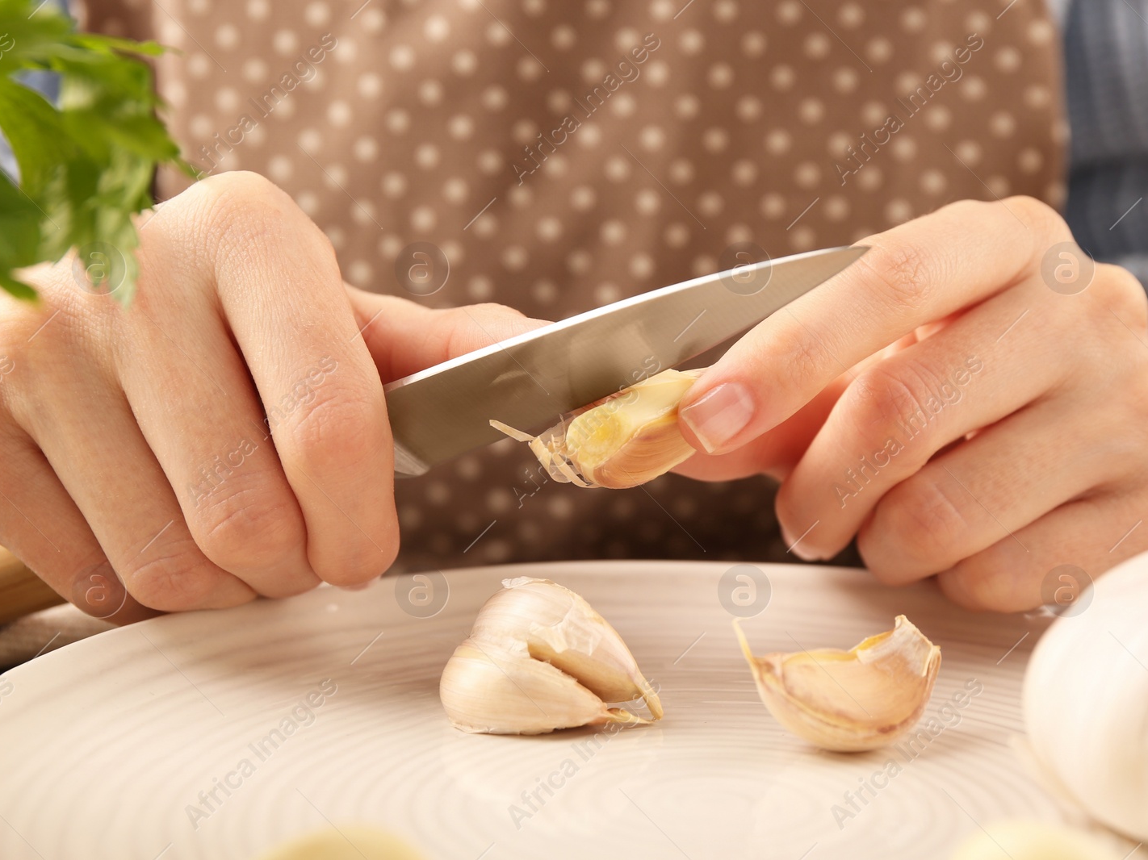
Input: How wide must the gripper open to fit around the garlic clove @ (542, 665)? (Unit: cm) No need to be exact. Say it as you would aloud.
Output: Two centimetres
